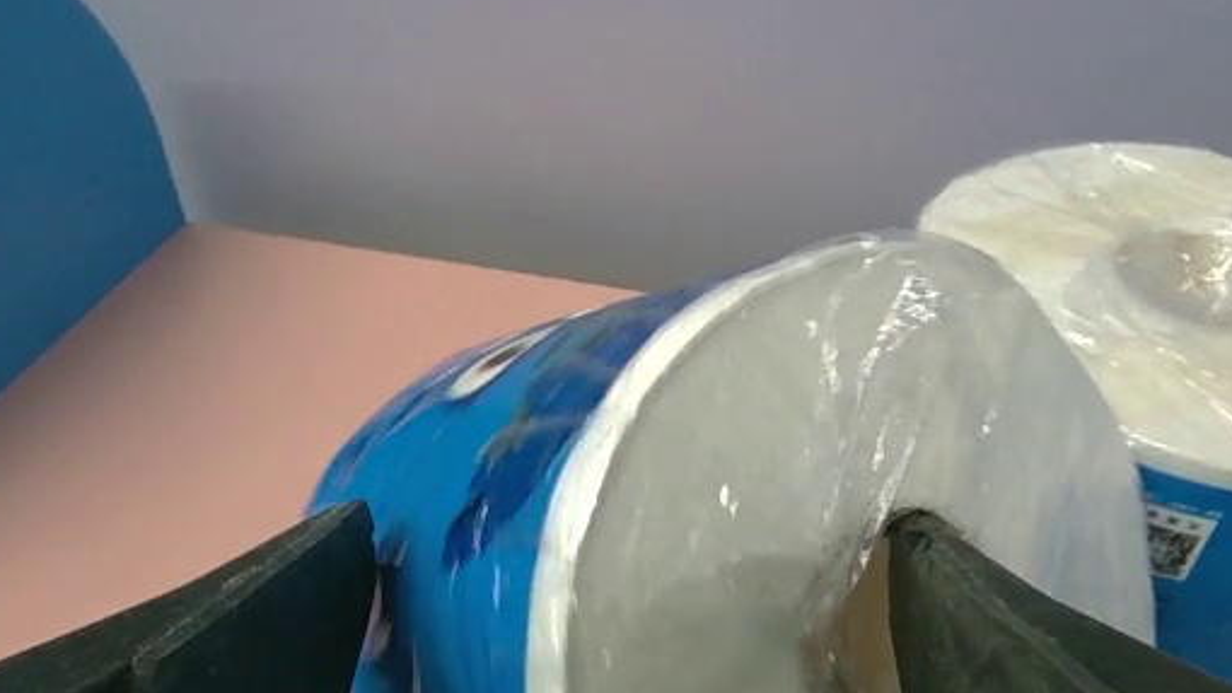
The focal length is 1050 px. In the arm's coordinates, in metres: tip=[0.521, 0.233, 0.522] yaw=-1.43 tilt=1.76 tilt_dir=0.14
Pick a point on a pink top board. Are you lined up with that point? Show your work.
Pink top board: at (136, 464)
Where the gripper would land if lowered straight down: (623, 540)
Gap right in the picture ≈ -0.147 m
Gap up in the picture ≈ 0.118 m
Picture right, in the arm's axes = (cos(yaw), sin(yaw)) = (cos(-1.43), sin(-1.43)) = (0.140, -0.990)
Picture up, in the arm's axes = (-sin(yaw), cos(yaw)) = (0.990, 0.140)
Move = gap right × picture right + gap up × picture up = -0.147 × (0.140, -0.990) + 0.118 × (0.990, 0.140) = (0.096, 0.162) m
Goal = tip + move = (0.521, 0.233) + (0.096, 0.162) = (0.617, 0.395) m
Distance to move = √(0.096² + 0.162²) = 0.188 m
Lined up (within 0.02 m)? 0.188 ≥ 0.02, so no
